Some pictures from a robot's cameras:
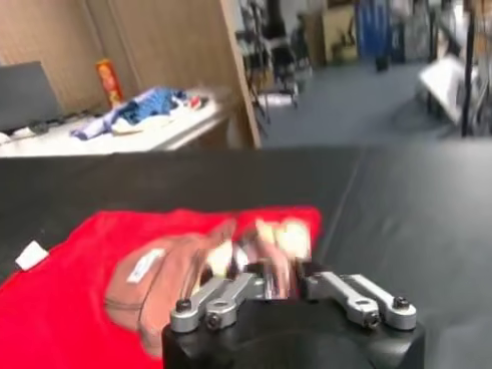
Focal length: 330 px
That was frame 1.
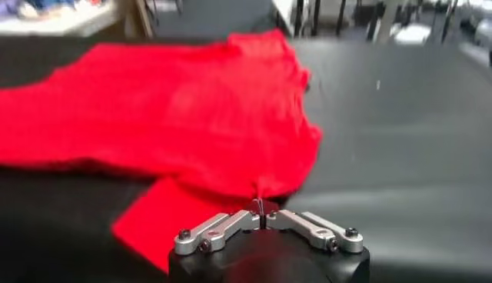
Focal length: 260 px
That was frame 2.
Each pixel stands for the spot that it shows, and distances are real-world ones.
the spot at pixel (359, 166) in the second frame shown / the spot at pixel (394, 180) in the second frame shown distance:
0.04 m
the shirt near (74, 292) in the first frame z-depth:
0.29 m
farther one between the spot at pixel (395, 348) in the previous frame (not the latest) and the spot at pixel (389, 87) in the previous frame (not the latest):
The spot at pixel (389, 87) in the previous frame (not the latest)
